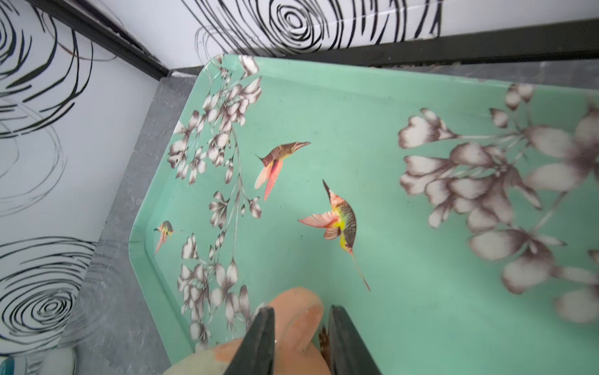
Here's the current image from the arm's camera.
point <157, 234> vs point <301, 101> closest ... Point <301, 101>
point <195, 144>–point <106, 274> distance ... 30.0 centimetres
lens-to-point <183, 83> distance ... 42.0 centimetres
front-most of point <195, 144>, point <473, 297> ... Point <473, 297>
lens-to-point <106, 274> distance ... 41.4 centimetres
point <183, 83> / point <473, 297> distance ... 48.9 centimetres
